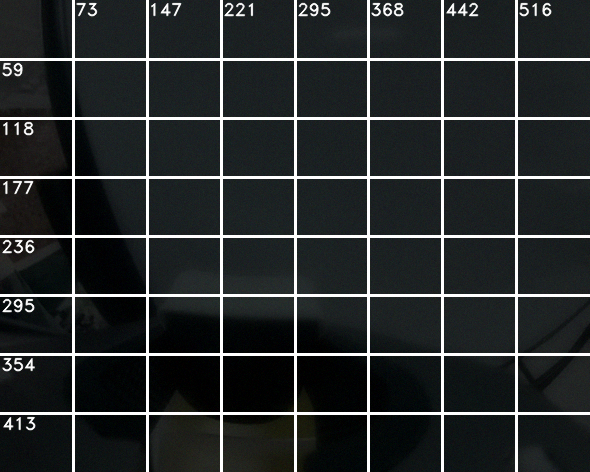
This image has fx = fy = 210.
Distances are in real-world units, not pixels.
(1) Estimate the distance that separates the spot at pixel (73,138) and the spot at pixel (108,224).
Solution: 1.8 inches
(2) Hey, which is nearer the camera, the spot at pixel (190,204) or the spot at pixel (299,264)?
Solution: the spot at pixel (190,204)
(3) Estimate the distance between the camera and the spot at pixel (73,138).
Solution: 2.3 inches
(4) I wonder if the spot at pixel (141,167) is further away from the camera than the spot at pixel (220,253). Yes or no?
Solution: no
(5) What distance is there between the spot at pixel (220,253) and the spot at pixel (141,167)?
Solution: 2.1 inches
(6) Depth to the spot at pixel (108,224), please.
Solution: 3.1 inches
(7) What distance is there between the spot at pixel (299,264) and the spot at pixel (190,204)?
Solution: 2.3 inches
